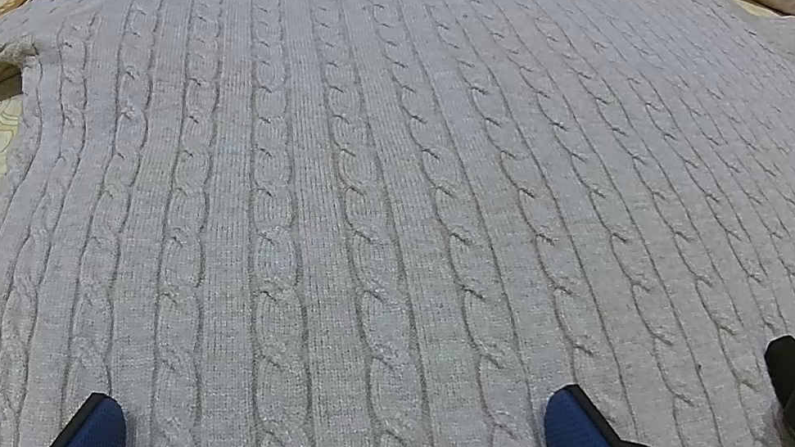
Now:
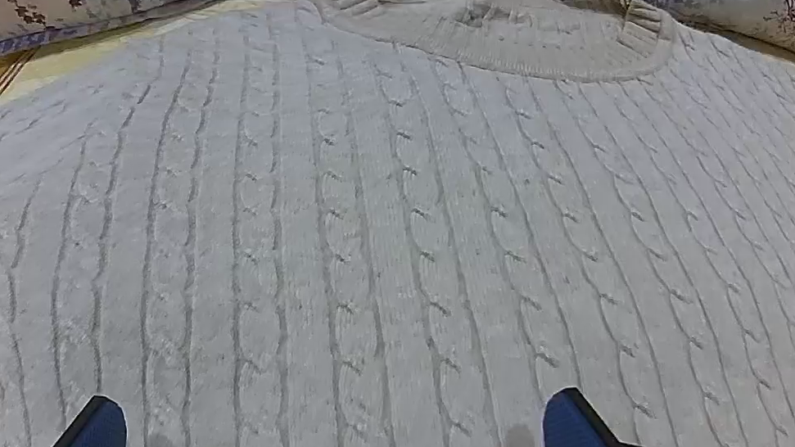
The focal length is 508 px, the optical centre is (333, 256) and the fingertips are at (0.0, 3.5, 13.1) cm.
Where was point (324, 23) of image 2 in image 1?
out of view
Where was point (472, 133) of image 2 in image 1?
[441, 16]
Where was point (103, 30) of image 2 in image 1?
out of view
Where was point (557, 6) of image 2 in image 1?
out of view
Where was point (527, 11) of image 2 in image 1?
out of view
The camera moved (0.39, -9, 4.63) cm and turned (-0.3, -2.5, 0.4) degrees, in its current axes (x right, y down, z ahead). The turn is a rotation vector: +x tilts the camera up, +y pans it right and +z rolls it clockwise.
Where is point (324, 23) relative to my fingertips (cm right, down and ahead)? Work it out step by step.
Match in image 1: out of view, so can't triangulate
Depth by eye ≈ 23.5 cm
Right of the camera ≈ -0.5 cm
Down from the camera ≈ -11.6 cm
From the fingertips = (right, down, depth) − fingertips = (-0.5, -11.6, 23.5) − (0.0, 3.5, 13.1) = (-0.5, -15.1, 10.4) cm
Between the fingers? no
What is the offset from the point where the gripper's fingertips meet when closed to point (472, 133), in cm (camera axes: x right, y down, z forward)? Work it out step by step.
Match in image 1: (441, 16)
Lens distortion: too large to triangulate
Depth by eye ≈ 18.3 cm
Right of the camera ≈ 5.3 cm
Down from the camera ≈ -4.7 cm
From the fingertips = (right, down, depth) − fingertips = (5.3, -4.7, 18.3) − (0.0, 3.5, 13.1) = (5.3, -8.2, 5.2) cm
Between the fingers? no
